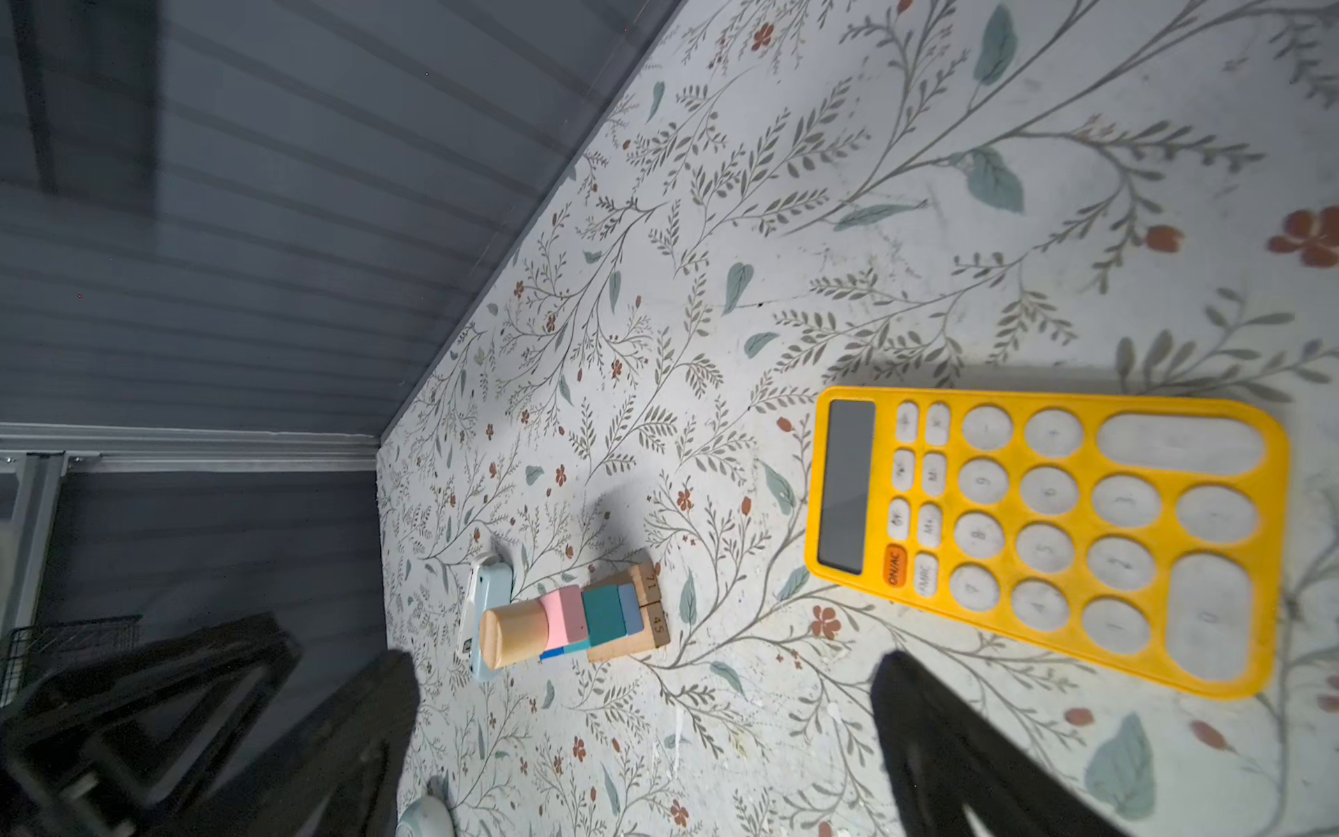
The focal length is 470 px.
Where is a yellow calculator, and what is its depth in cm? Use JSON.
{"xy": [1076, 524], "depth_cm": 16.3}
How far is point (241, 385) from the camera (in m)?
0.631
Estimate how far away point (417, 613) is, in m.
0.625
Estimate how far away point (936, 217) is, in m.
0.213
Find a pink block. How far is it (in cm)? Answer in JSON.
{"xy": [565, 608], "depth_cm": 27.3}
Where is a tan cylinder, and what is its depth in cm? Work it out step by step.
Pixel: (513, 626)
Opposite edges: (481, 644), (547, 622)
Size in pixels = √((547 − 481)² + (644 − 622)²) = 70 px
Physical size ≈ 3.8 cm
Distance from the camera = focal length × physical size / size in pixels = 470 × 3.8 / 70 = 25.5 cm
